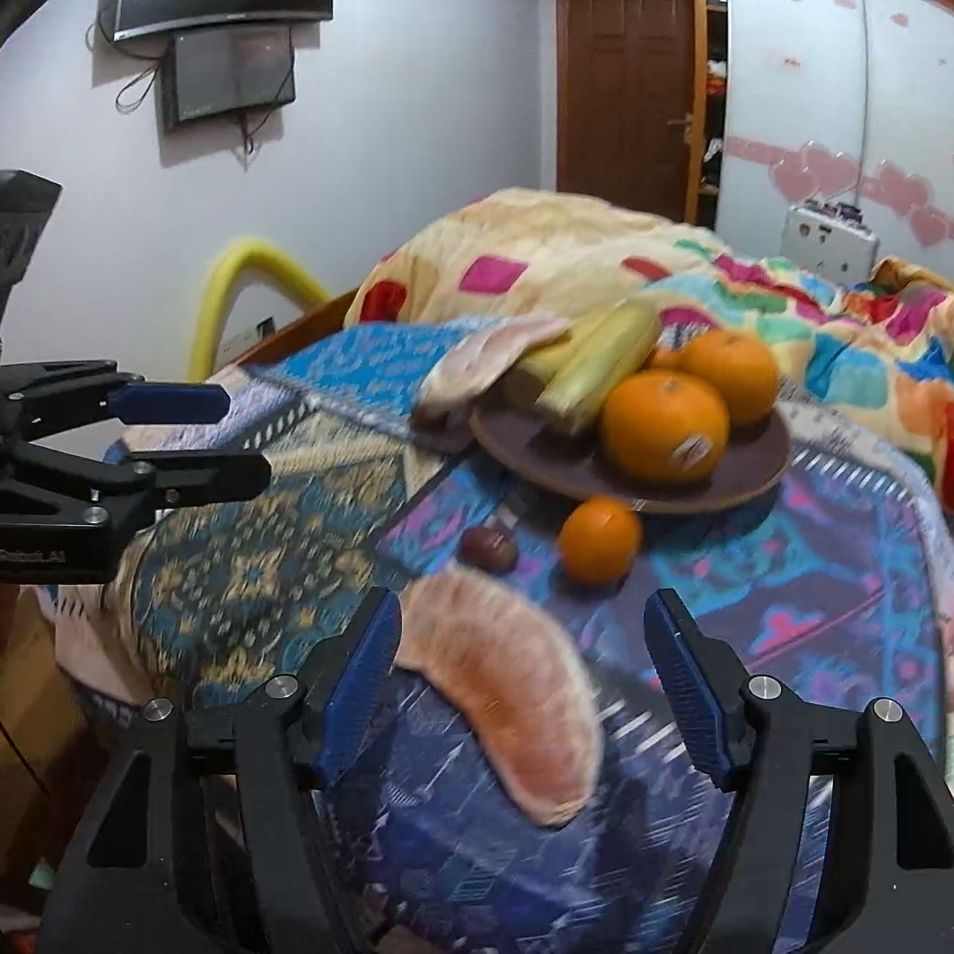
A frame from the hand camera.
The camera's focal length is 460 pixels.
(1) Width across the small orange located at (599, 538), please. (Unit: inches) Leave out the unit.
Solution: 1.2
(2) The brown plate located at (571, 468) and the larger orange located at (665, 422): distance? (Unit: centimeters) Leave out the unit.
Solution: 5.5
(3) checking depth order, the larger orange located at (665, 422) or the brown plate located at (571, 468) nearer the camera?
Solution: larger orange
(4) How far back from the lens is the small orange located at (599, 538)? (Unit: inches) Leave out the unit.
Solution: 6.6
